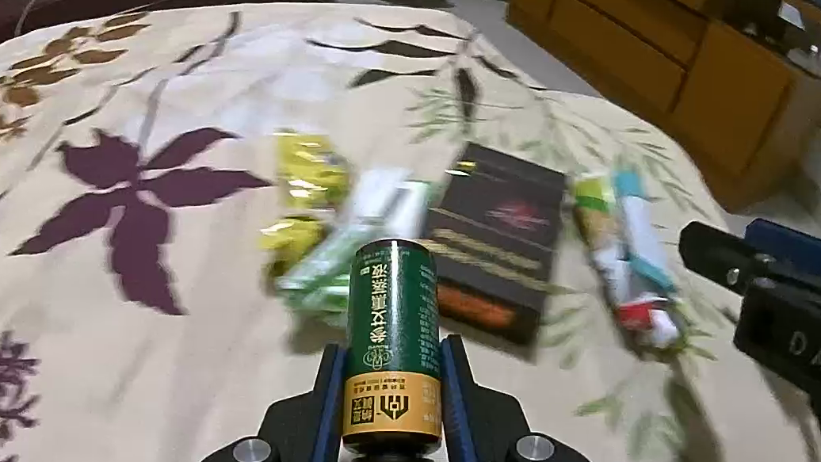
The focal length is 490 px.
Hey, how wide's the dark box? About 5.2cm.
